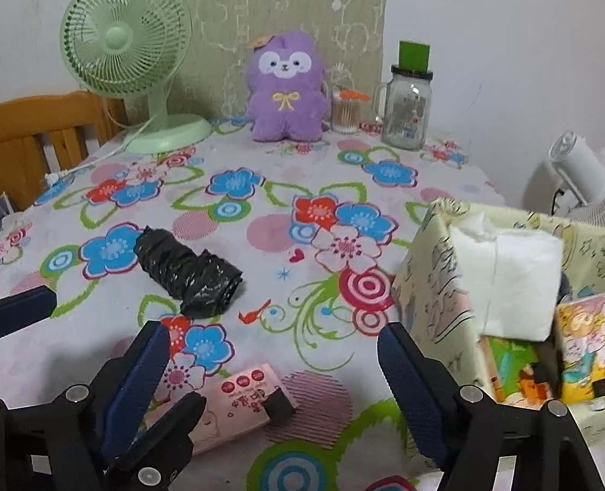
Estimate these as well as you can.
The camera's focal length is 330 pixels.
How far off is the green lid at pixel (414, 56) from whoever took this picture?
about 44.3 cm
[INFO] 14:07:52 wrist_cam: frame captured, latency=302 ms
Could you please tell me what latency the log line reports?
The log line reports a latency of 302 ms.
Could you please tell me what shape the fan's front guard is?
The fan's front guard is round.
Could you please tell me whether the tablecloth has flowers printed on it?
Yes, it does.
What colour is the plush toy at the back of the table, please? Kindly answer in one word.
Purple
